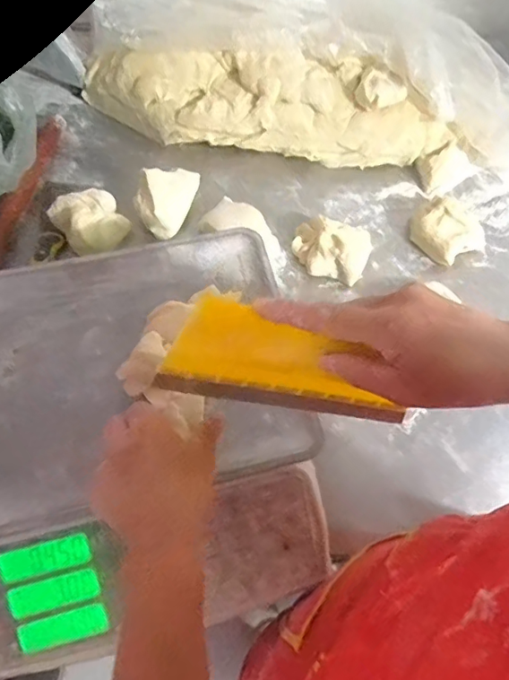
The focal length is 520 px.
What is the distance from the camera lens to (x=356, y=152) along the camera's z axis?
691 millimetres

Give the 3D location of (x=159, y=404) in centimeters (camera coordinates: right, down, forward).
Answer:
(-8.2, 5.5, 44.2)

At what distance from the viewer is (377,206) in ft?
2.237

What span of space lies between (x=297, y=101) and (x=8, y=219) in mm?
395

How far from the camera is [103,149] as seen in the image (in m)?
0.696

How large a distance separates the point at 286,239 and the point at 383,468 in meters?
0.304

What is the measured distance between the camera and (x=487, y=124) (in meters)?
0.665

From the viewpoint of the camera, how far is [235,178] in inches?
27.27

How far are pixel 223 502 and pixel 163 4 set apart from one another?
0.613 m

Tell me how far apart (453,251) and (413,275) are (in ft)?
0.185

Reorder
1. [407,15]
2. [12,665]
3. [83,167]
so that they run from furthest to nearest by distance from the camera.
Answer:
[83,167], [407,15], [12,665]

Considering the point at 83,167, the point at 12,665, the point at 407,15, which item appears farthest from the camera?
the point at 83,167

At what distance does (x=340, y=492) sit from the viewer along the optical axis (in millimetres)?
577

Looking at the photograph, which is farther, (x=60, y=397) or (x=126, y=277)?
(x=126, y=277)

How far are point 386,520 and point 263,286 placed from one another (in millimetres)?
288

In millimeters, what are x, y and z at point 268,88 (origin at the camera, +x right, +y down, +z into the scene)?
(17, -316, 649)

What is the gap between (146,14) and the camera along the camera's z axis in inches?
25.85

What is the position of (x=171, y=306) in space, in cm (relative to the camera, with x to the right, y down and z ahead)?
(-7.2, -2.9, 44.9)

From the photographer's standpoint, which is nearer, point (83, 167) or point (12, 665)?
point (12, 665)

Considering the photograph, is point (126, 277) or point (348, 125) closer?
point (126, 277)

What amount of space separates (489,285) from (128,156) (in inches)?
19.62

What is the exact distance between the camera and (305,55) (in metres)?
0.670

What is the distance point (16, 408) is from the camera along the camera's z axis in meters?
0.450
